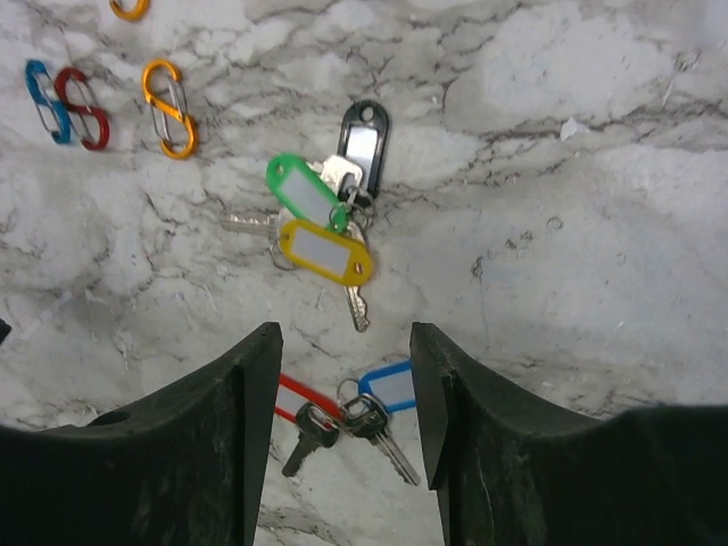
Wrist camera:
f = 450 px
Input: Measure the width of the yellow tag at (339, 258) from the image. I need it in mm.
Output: roughly 21 millimetres
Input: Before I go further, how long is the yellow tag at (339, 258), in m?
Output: Somewhere around 0.050 metres.
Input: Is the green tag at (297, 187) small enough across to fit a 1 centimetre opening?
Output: no
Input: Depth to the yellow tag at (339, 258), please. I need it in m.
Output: Approximately 0.207 metres.
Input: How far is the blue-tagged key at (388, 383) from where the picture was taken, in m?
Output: It's 0.215 metres away.
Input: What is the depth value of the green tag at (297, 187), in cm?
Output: Approximately 21.0 centimetres.
